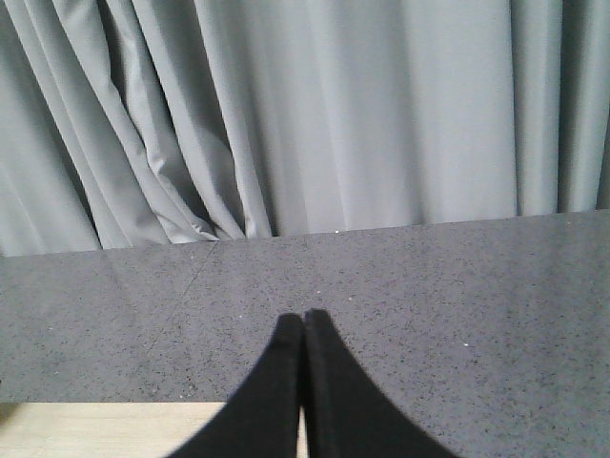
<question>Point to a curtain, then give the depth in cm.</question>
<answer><305, 114>, 63.5cm</answer>
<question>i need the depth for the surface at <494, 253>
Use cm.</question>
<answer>56.6</answer>
